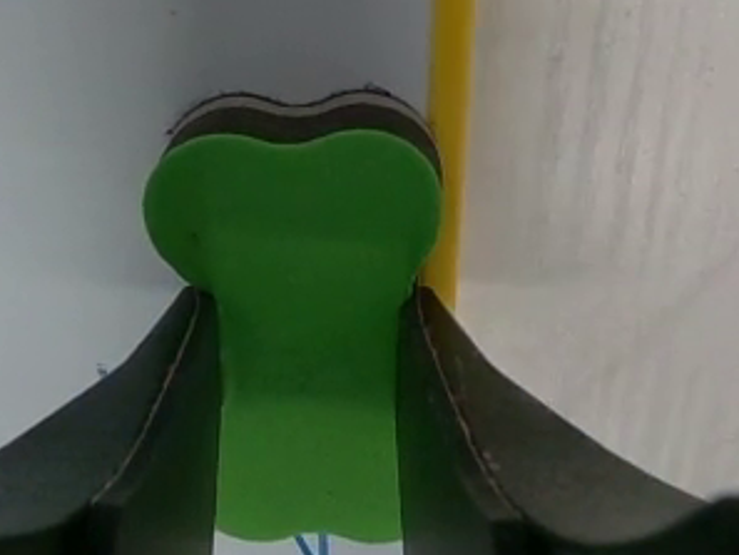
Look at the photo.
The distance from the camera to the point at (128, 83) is 14cm.
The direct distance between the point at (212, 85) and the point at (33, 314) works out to 5cm.
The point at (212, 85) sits 14cm from the camera.
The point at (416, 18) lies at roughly 14cm from the camera.
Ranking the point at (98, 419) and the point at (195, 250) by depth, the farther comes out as the point at (195, 250).
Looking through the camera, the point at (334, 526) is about 16cm away.
